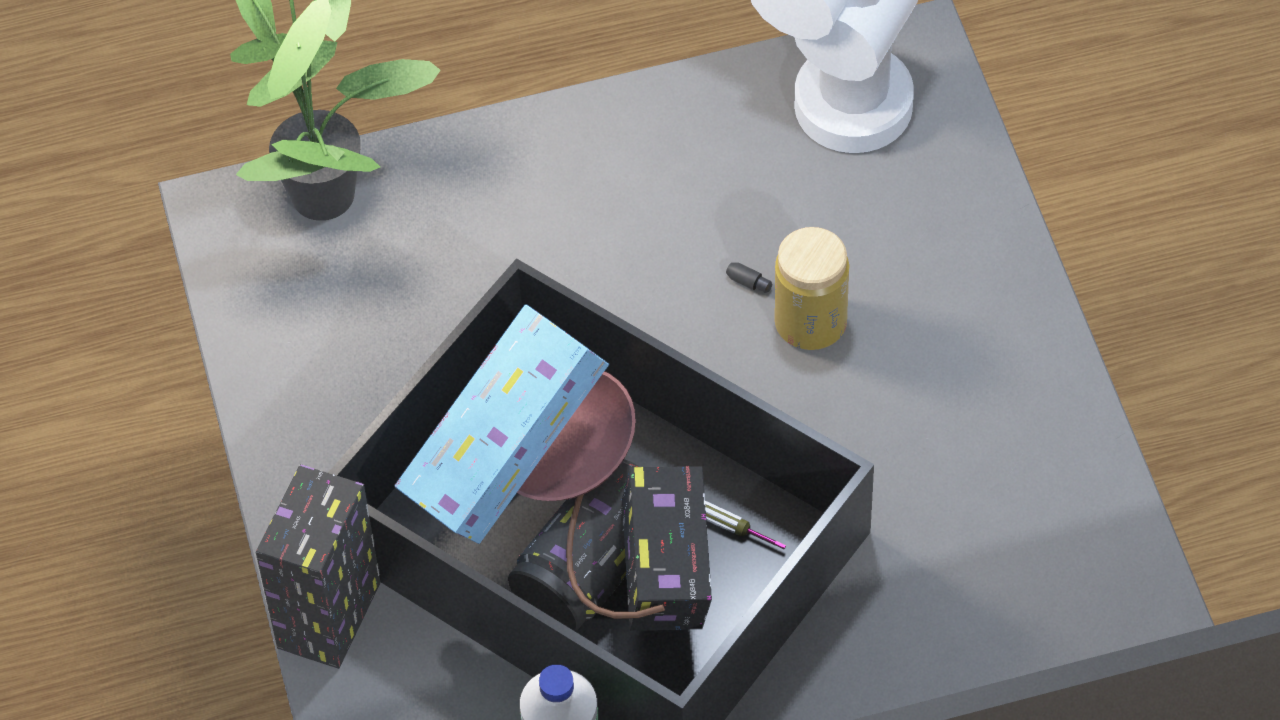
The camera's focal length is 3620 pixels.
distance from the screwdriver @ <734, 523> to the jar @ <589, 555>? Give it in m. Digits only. 0.16
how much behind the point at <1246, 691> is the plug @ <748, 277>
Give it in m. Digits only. 0.55
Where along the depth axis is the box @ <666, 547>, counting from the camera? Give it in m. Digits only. 3.18
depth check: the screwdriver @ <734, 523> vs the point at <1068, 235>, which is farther point at <1068, 235>
